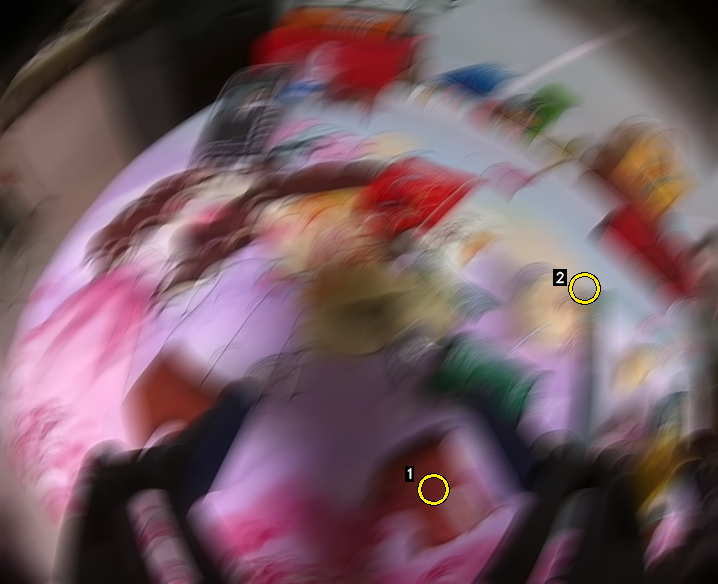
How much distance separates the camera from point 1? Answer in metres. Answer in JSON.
{"answer_m": 0.13}
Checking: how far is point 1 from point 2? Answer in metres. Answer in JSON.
{"answer_m": 0.27}
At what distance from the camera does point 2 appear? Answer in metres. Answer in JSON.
{"answer_m": 0.23}
